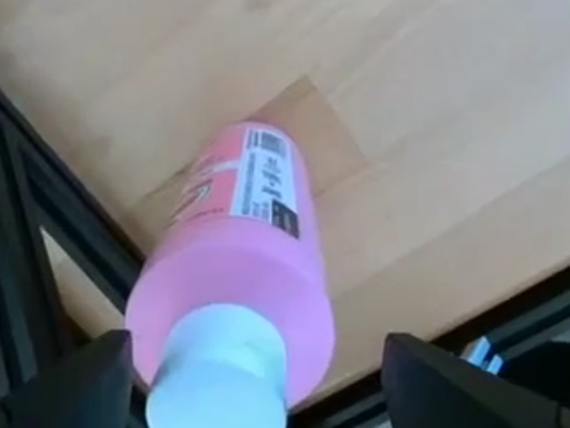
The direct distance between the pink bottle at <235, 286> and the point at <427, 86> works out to 15.7 cm.
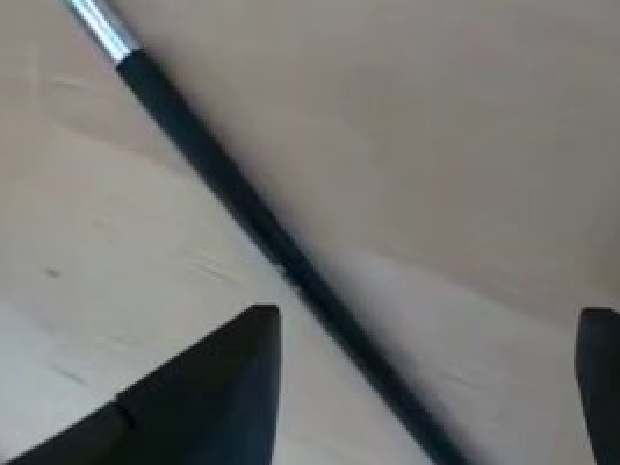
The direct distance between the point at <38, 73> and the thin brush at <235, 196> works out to 4.6 cm.
